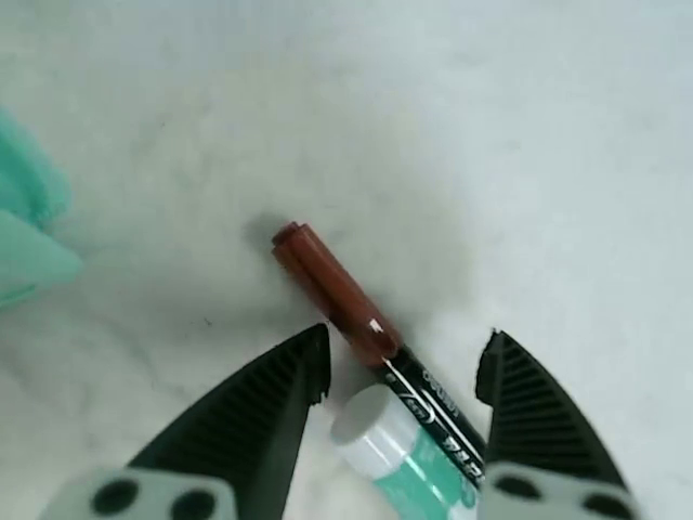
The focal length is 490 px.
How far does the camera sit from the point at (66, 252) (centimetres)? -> The point at (66, 252) sits about 12.7 centimetres away.
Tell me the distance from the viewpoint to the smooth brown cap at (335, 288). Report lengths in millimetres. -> Roughly 137 millimetres.
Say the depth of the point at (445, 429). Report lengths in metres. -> I'd estimate 0.148 metres.
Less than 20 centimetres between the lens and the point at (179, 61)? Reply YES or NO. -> YES.
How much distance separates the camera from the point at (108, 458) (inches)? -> Maybe 5.3 inches.
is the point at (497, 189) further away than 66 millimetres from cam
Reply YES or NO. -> YES.
